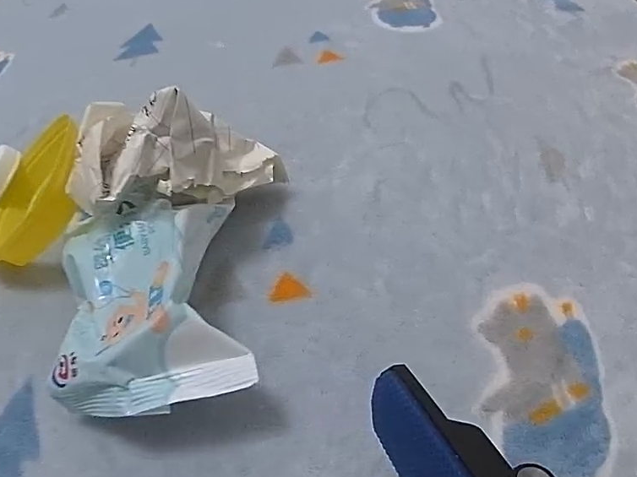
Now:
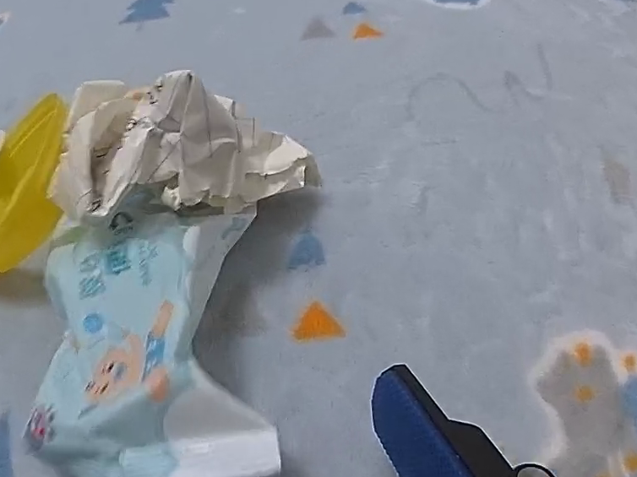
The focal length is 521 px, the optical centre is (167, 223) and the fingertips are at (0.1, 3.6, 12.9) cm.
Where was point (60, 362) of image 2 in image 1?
[77, 324]
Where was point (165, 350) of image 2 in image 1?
[164, 293]
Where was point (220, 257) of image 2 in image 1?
[206, 238]
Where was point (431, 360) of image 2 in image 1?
[386, 312]
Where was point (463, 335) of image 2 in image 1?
[414, 292]
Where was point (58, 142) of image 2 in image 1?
[72, 151]
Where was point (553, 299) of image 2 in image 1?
[491, 260]
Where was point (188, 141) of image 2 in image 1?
[176, 141]
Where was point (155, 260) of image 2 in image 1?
[153, 235]
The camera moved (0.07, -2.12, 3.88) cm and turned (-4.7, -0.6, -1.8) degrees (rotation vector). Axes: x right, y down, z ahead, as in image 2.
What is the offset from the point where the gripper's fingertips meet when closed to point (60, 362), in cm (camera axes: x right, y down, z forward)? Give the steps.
Match in image 1: (77, 324)
Lens distortion: small
Without the rotation = (77, 324) rotated by (4.7, 0.6, 1.8) degrees = (81, 277)
Disparity in y = 277 - 362 = -85 px
Pixels from centre = 277 - 223 = 54 px
Depth = (focal length * move down - pixels from centre * move ahead) / disparity = (521 * (-2.12) - 54 * 3.88) / (-85) = (-1104.52 - 209.52) / (-85) = -1314.04 / (-85) = 15.5 cm
Right of the camera: about -3.3 cm
Down from the camera: about 4.3 cm
From the fingertips = (right, down, depth) - fingertips = (-3.3, 4.3, 15.5) - (0.1, 3.6, 12.9) = (-3.4, 0.7, 2.6) cm
Between the fingers? no
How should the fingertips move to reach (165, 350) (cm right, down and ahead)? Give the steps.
Match in image 1: (164, 293)
Lens distortion: small
Without the rotation = (164, 293) rotated by (4.7, 0.6, 1.8) degrees = (168, 250)
Disparity in y = 250 - 350 = -100 px
Pixels from centre = 250 - 223 = 27 px
Depth = (focal length * move down - pixels from centre * move ahead) / disparity = (521 * (-2.12) - 27 * 3.88) / (-100) = (-1104.52 - 104.76) / (-100) = -1209.28 / (-100) = 12.1 cm
Right of the camera = (x - centre x) * depth / focal length = (165 - 167) * 12.1 / 521 = 0.0 cm
Down from the camera = (y - centre y) * depth / focal length = (350 - 223) * 12.1 / 521 = 2.9 cm
From the fingertips = (right, down, depth) - fingertips = (0.0, 2.9, 12.1) - (0.1, 3.6, 12.9) = (-0.1, -0.7, -0.8) cm
Between the fingers? yes
